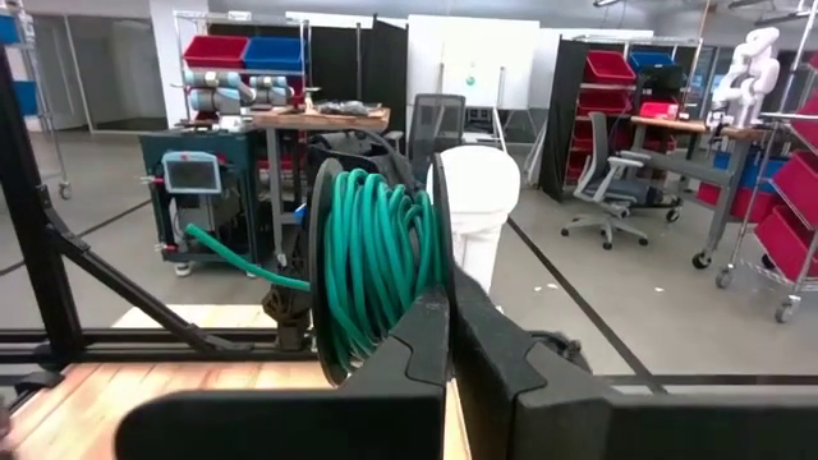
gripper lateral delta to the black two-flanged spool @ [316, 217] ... Left 4cm
